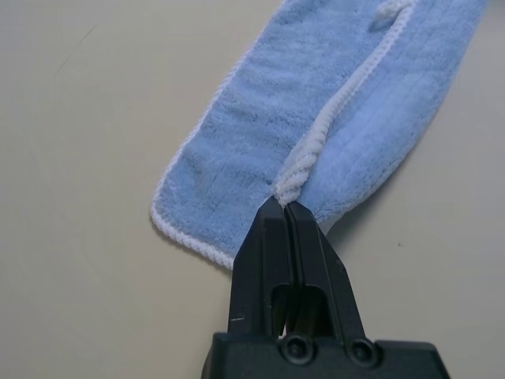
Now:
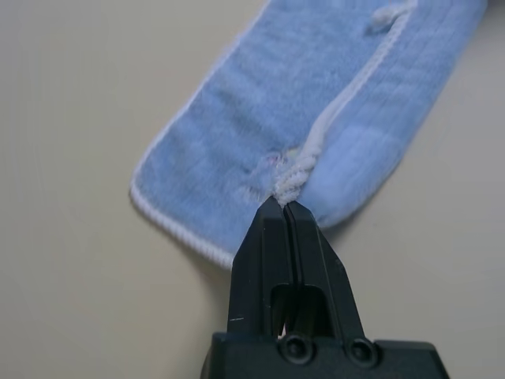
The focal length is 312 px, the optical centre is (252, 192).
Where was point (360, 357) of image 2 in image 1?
on the gripper
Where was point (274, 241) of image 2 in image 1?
on the gripper
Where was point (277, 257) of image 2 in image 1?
on the gripper
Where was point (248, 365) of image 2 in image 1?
on the gripper
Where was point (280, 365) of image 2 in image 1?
on the gripper
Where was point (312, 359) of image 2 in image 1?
on the gripper
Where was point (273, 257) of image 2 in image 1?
on the gripper
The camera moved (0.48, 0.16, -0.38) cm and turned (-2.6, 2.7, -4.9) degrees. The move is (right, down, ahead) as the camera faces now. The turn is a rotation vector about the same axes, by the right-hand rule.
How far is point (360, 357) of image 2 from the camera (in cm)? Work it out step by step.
Same point in image 1: it moves with the camera, so can't triangulate
Estimated depth ~ 6.2 cm
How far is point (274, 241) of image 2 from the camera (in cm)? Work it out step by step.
Same point in image 1: it moves with the camera, so can't triangulate
Estimated depth ~ 9.3 cm
